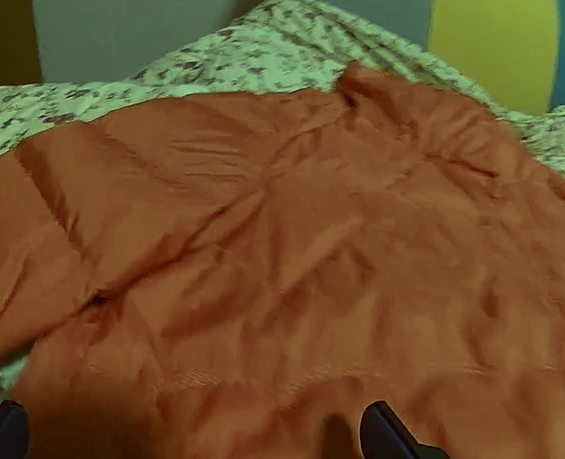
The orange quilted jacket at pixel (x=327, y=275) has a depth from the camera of 0.173 meters.
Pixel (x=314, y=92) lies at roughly 0.357 meters from the camera.
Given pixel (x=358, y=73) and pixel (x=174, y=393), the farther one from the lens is pixel (x=358, y=73).
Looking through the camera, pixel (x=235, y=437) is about 0.118 meters away.
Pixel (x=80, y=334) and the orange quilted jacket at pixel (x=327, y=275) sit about 0.104 meters from each other.
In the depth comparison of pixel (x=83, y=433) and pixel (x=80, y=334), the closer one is pixel (x=83, y=433).
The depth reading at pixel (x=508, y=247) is 0.244 meters.
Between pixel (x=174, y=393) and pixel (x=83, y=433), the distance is 0.035 meters.
